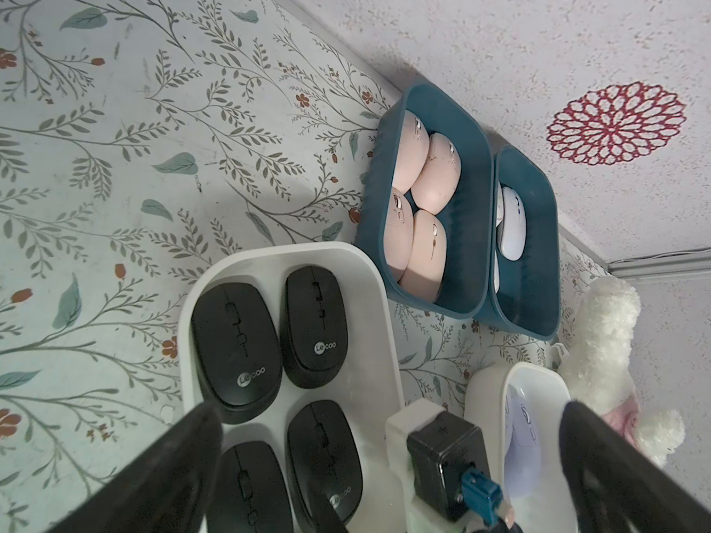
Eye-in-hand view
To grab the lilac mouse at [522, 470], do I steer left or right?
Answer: Right
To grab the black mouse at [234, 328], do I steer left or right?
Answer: Left
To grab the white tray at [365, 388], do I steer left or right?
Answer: Left
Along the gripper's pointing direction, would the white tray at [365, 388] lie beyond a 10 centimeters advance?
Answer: Yes
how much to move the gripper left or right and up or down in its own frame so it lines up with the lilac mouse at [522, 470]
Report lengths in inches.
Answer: 6.1 inches to the right, 14.6 inches down
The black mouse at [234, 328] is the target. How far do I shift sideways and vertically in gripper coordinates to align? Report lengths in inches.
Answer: 4.7 inches to the left, 4.0 inches down
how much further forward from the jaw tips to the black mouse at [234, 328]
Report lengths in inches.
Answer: 5.6 inches
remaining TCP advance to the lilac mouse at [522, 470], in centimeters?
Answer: 19.9 centimeters
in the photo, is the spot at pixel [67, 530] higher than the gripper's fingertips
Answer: No
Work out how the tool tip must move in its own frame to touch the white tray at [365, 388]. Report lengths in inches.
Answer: 1.1 inches to the left, 7.9 inches down, 6.8 inches forward
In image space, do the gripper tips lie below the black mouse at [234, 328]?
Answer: Yes
